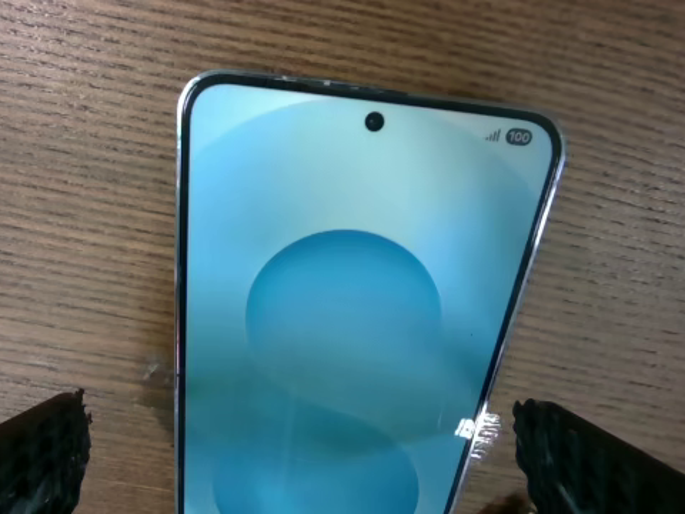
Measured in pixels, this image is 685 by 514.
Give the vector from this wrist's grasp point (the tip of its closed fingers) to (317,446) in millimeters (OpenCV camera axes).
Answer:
(1, 11, 15)

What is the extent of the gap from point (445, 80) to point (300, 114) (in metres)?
0.030

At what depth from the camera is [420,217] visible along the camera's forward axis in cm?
9.2

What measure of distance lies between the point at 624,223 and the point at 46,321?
0.436 feet

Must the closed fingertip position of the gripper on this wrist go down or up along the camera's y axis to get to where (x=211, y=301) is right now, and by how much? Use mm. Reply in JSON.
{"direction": "up", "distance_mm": 25}

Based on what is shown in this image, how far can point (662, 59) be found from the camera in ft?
0.305

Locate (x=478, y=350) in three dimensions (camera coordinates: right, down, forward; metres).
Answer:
(0.030, 0.021, 0.105)

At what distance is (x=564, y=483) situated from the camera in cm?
8.6

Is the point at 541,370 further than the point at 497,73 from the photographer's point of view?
Yes

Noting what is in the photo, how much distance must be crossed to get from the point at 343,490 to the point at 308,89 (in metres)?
0.094

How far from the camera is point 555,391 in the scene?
11.9 cm

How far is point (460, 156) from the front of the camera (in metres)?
0.089

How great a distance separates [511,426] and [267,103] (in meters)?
0.100

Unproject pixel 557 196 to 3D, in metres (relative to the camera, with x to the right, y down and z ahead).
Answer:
(0.045, -0.013, 0.101)

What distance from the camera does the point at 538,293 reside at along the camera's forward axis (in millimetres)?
109

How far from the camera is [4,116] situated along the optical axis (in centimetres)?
8.8

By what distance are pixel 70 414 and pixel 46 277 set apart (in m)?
0.033

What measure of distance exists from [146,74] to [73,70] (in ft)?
0.046

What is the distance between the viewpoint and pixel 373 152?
0.087 metres

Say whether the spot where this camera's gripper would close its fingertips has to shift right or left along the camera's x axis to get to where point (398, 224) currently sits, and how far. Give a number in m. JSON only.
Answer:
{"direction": "right", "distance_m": 0.018}

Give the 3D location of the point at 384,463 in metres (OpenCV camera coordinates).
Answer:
(0.010, 0.050, 0.113)

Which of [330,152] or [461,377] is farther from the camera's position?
[461,377]

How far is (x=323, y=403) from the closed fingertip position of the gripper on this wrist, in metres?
0.011

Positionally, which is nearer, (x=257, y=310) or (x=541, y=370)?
(x=257, y=310)

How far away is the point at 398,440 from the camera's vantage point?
11.1cm
